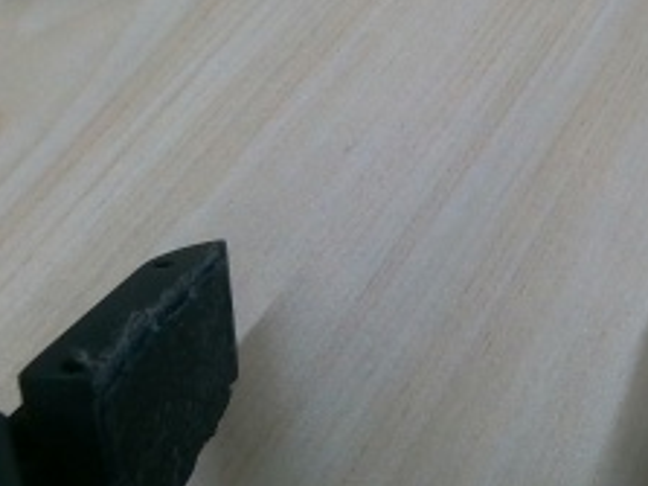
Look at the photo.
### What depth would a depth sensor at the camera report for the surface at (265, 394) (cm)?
I'd estimate 10.4 centimetres.

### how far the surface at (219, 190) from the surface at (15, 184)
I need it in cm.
Just about 3.9 centimetres.

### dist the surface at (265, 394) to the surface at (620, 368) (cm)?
Approximately 5.8 centimetres.

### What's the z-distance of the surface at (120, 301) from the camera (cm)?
I'd say 7.5 centimetres.

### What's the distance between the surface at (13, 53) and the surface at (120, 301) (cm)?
About 9.7 centimetres apart.

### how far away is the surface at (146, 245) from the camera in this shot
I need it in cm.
Estimated at 12.0 centimetres.

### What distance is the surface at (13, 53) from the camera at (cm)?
Depth: 14.7 centimetres.

